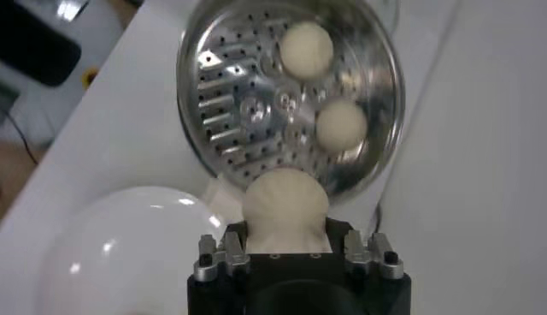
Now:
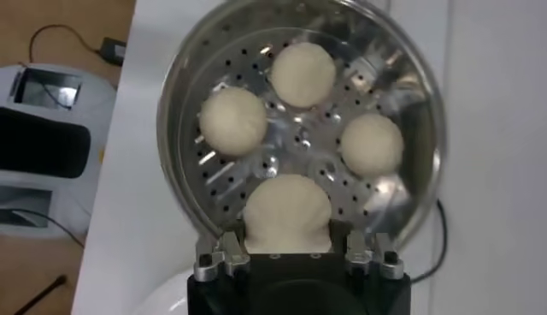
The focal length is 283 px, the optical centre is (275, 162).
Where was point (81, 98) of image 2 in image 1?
[83, 16]
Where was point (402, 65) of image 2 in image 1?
[385, 76]
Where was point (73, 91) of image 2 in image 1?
[77, 6]
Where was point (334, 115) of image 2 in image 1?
[321, 95]
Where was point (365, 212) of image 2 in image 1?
[320, 181]
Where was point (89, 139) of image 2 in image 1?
[78, 57]
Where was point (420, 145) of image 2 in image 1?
[379, 142]
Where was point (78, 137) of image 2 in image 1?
[68, 51]
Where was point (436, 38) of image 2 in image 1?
[418, 80]
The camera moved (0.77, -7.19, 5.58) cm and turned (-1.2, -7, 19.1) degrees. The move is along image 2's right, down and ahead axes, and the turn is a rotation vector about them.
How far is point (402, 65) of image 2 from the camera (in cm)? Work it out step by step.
Same point in image 1: (385, 76)
Lens distortion: small
Without the rotation = (385, 76) rotated by (1.2, 7, -19.1) degrees = (389, 26)
Shift in y = 26 - 65 = -39 px
Pixels from centre = 26 - 162 = -136 px
Depth = (focal length × move down - pixels from centre × move ahead) / shift = (283 × (-7.19) - (-136) × 5.58) / (-39) = (-2034.77 - (-758.88)) / (-39) = -1275.89 / (-39) = 32.7 cm
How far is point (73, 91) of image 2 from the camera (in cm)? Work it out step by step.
Same point in image 1: (77, 6)
Lens distortion: small
Without the rotation = (77, 6) rotated by (1.2, 7, -19.1) degrees = (86, 74)
Shift in y = 74 - 91 = -17 px
Pixels from centre = 74 - 162 = -88 px
Depth = (focal length × move down - pixels from centre × move ahead) / shift = (283 × (-7.19) - (-88) × 5.58) / (-17) = (-2034.77 - (-491.04)) / (-17) = -1543.73 / (-17) = 90.8 cm
